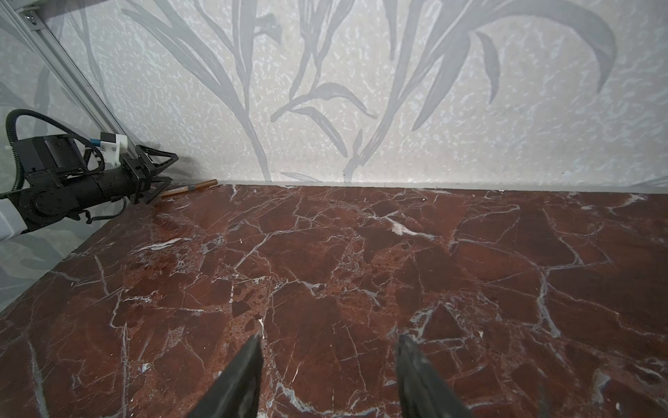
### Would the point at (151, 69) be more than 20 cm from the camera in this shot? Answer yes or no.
Yes

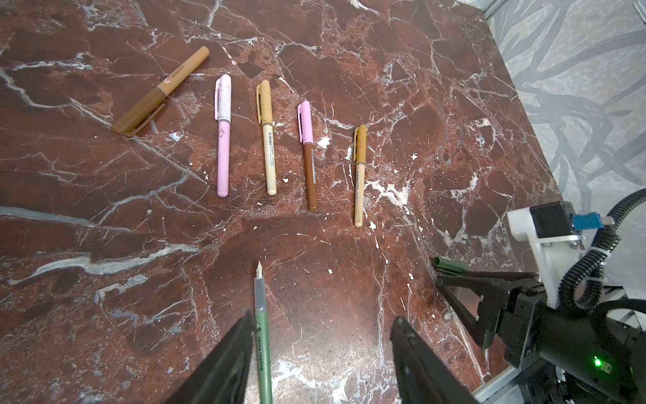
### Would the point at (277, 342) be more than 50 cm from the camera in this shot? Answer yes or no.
No

